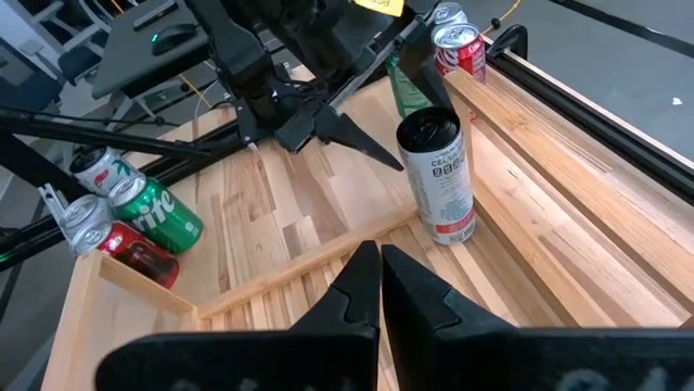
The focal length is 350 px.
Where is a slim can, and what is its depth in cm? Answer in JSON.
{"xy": [100, 168], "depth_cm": 45.8}
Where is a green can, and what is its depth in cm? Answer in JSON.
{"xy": [143, 202], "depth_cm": 44.6}
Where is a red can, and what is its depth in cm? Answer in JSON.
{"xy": [459, 42], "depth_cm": 42.6}
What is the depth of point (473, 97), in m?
0.290
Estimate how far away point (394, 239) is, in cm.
42.8
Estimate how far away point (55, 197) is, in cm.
56.5
